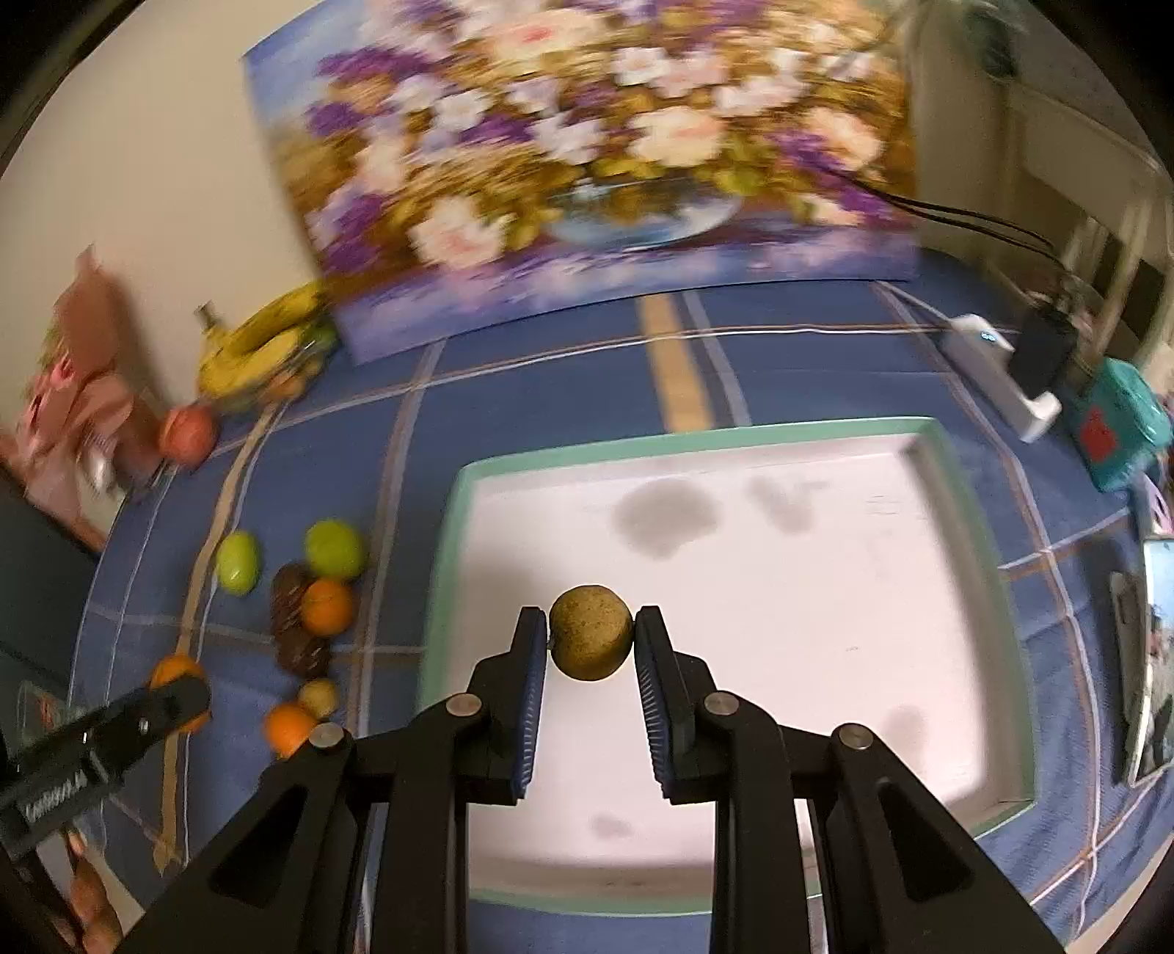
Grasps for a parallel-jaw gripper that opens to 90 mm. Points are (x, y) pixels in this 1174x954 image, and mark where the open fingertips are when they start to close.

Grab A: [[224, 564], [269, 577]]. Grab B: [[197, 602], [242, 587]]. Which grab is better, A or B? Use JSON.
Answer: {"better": "A", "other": "finger_hits_object"}

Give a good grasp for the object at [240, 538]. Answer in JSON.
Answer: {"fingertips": [[222, 600], [273, 539]]}

